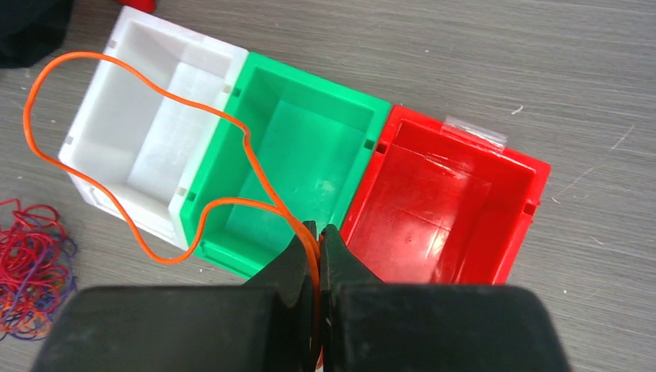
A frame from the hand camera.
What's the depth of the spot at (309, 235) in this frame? About 12.1 cm from the camera.
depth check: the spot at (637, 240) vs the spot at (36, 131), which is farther Looks like the spot at (36, 131).
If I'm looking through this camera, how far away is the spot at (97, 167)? 30.9 cm or so.
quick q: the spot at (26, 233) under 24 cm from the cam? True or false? False
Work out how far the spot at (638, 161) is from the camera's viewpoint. Its depth is about 29.5 cm.
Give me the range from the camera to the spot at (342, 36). Depth: 33.6 cm.
